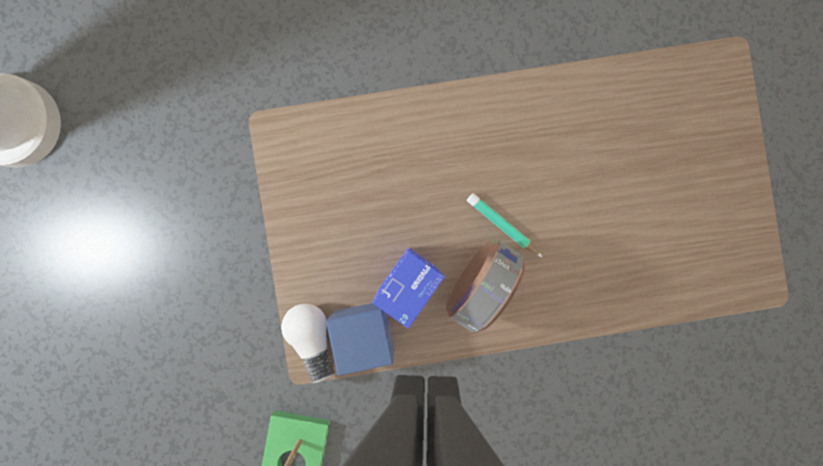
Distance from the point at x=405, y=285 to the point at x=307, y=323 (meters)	0.116
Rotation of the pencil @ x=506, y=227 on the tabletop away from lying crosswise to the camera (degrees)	40
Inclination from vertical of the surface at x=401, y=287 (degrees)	90
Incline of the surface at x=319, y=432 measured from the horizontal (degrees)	0
